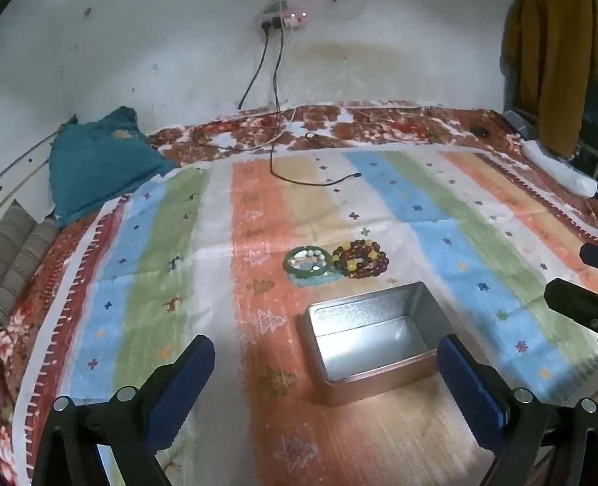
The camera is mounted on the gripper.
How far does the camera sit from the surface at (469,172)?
69.6cm
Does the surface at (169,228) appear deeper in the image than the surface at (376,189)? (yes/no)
no
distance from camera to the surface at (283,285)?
39.0cm
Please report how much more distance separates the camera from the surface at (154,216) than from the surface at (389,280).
17.6cm
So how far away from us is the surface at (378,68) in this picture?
94.6cm
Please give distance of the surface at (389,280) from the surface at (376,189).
27.7cm
